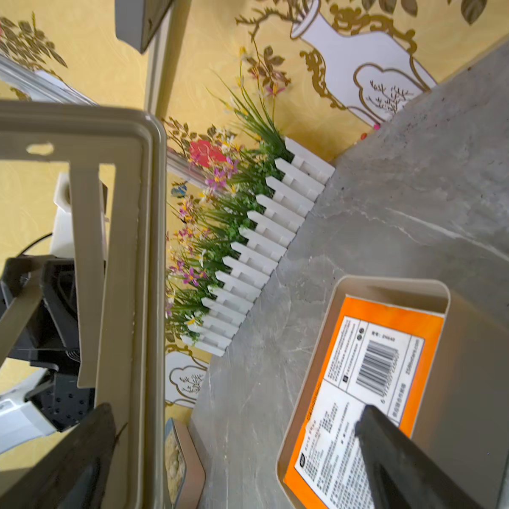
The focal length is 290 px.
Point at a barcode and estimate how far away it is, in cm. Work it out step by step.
Location: (379, 363)
Endpoints: (370, 389), (385, 345)
Size in pixels = sqrt((385 - 370)**2 + (389 - 345)**2) = 46 px
Real size ~ 3.2 cm
Distance = focal length * real size / size in pixels = 290 * 3.2 / 46 = 20.2 cm
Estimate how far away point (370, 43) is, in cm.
43.3
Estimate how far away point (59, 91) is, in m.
0.765
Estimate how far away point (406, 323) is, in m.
0.203
